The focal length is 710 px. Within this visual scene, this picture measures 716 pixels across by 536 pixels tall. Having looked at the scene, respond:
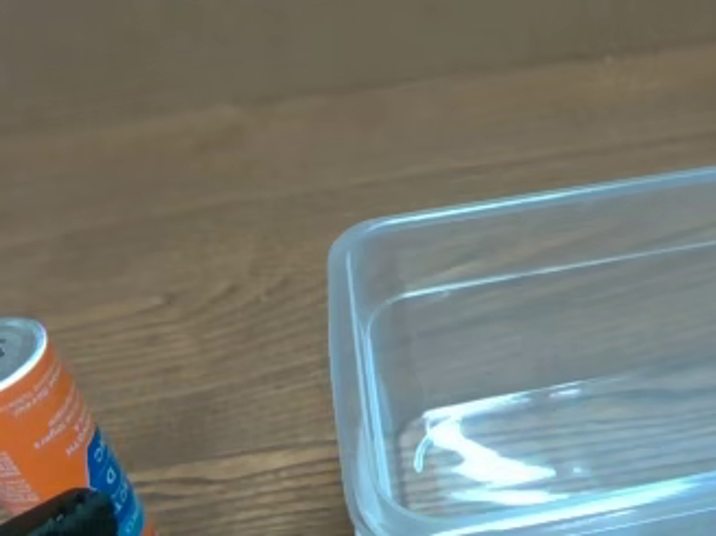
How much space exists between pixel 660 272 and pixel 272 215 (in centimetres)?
25.9

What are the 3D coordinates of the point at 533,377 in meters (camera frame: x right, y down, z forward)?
(0.077, 0.048, 0.303)

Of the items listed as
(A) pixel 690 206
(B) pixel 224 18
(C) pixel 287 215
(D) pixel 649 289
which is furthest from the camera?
(B) pixel 224 18

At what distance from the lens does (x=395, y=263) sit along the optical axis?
0.25 m

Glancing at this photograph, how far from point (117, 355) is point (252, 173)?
178 millimetres

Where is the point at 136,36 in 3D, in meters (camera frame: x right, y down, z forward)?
(-0.167, -0.178, 0.576)

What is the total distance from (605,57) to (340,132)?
24.2 centimetres

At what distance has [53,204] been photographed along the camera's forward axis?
51.3cm

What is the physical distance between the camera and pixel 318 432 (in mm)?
313

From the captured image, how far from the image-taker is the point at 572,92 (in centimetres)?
54.4

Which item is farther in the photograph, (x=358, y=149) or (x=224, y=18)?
(x=224, y=18)

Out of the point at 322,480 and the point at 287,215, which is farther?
the point at 287,215

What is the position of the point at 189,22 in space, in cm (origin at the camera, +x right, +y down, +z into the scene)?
(-12.7, -18.9, 57.2)

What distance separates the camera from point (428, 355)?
11.24 inches

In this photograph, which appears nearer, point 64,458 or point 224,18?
point 64,458

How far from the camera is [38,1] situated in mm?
558

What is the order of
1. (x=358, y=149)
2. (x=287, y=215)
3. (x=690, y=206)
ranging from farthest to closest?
(x=358, y=149)
(x=287, y=215)
(x=690, y=206)

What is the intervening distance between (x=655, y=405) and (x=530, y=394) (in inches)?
2.12

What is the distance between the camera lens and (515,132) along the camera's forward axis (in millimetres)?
507

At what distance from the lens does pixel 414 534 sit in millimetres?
160

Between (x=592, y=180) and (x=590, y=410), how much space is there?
0.641ft

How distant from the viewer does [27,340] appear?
0.566 feet

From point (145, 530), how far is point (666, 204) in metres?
0.21
